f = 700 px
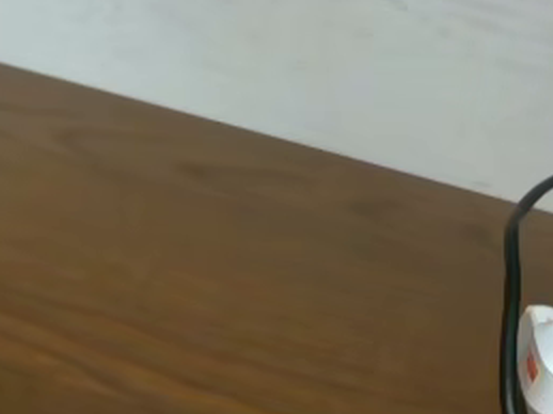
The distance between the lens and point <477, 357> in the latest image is 15.4 inches.
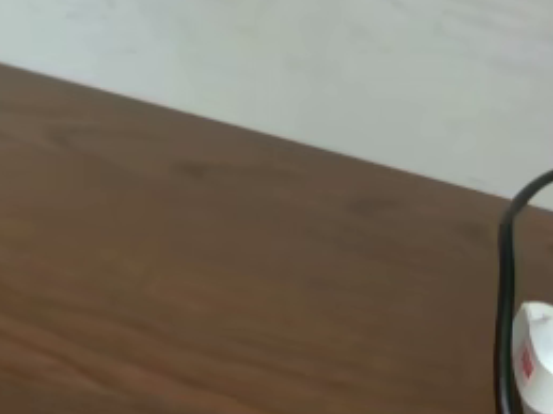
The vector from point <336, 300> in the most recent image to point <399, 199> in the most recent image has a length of 6.3 inches.
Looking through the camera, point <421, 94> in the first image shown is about 23.3 inches away.
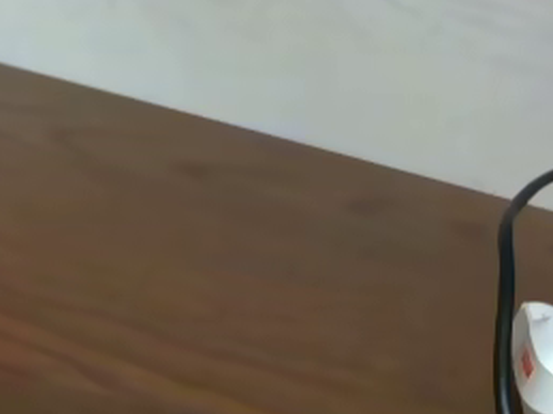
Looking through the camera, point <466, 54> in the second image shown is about 22.4 inches away.
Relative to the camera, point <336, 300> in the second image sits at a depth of 16.4 inches.
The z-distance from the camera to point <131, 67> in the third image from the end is 24.8 inches.
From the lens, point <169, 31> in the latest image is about 23.9 inches away.
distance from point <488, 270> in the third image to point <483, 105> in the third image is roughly 6.8 inches
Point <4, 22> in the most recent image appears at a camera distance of 24.8 inches.
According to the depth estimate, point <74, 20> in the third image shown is 24.3 inches from the camera.
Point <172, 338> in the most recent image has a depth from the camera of 14.3 inches.
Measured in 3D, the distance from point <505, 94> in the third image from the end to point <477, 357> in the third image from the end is 10.6 inches.
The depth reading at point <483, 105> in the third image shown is 23.1 inches.
